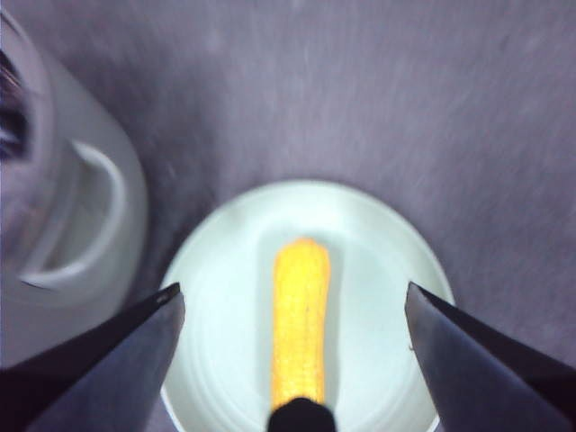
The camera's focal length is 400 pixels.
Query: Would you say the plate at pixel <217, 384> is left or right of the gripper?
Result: Left
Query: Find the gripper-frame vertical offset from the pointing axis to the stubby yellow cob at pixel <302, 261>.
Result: Down by 53 millimeters
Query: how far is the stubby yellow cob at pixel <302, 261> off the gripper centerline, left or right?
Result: Right by 5 millimeters
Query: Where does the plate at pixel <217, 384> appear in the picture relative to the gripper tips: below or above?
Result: Below
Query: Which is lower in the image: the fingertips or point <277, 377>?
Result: Point <277, 377>
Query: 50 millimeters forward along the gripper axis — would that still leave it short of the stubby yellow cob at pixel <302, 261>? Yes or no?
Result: Yes
